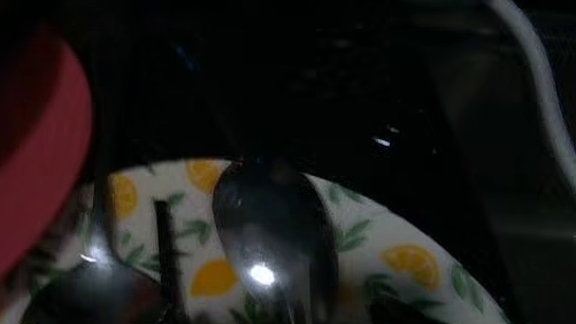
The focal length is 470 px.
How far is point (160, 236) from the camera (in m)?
0.161
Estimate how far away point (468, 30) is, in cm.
30.9
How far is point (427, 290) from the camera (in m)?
0.159
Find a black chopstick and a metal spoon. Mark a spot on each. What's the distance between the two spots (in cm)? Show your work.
Black chopstick: pixel (168, 288), depth ≈ 15.0 cm
Metal spoon: pixel (271, 244), depth ≈ 16.0 cm
Difference across the image ≈ 3.7 cm
Depth difference = 16.0 − 15.0 = 1.0 cm
Straight-line distance = √(difference across the image² + depth difference²) = √(3.7² + 1.0²) = 3.8 cm
